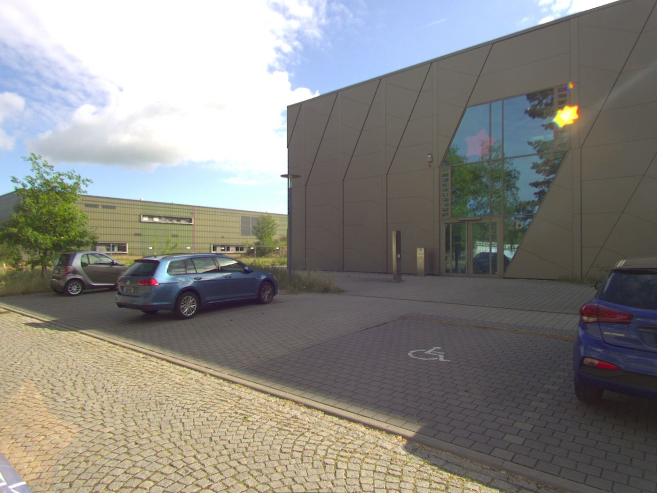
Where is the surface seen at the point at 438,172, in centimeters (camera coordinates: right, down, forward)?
(507, -333, 1917)

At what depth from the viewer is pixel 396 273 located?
1657cm

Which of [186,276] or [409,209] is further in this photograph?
[409,209]

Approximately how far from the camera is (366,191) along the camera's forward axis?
21603mm

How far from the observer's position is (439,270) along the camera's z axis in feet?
62.6

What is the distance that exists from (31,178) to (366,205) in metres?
15.4

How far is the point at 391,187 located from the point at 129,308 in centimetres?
1452

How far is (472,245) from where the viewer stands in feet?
59.7

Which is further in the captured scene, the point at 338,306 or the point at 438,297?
the point at 438,297

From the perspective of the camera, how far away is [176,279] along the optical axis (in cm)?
919

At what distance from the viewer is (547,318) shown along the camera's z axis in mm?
8707

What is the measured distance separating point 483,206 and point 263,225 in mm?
42489

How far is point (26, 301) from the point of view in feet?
43.5

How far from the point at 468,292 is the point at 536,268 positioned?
16.6ft

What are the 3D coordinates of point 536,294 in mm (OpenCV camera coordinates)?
(6130, 1379, 12407)

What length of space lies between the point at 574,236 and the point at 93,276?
58.9ft

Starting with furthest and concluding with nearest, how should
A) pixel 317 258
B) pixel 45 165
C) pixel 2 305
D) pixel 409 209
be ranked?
pixel 317 258 → pixel 409 209 → pixel 45 165 → pixel 2 305

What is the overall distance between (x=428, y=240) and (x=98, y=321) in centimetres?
1436

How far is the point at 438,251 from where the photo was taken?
19.1m

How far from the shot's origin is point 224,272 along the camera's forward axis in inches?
410

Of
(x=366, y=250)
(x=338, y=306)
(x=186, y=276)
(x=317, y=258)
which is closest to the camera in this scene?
(x=186, y=276)

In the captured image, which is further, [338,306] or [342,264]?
[342,264]

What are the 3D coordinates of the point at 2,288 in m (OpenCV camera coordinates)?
(-12.19, 1.53, 14.76)
